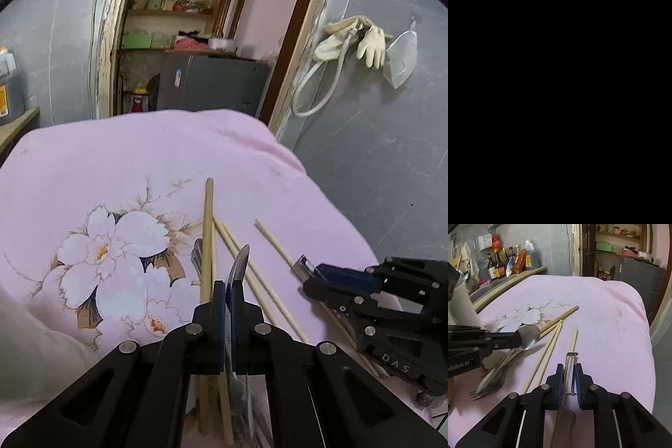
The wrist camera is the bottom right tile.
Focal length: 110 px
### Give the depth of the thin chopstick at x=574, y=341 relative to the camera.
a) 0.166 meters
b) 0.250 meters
a) 0.166 meters

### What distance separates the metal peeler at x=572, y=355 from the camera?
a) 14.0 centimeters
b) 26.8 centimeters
a) 14.0 centimeters

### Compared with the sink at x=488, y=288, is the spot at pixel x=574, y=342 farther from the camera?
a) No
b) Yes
a) No

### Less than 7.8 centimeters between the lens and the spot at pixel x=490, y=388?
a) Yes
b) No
b) No

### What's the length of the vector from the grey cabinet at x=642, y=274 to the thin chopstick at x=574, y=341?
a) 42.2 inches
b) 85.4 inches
a) 42.2 inches

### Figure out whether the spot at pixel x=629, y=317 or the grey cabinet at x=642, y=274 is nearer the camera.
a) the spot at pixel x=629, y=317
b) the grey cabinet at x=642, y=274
a) the spot at pixel x=629, y=317

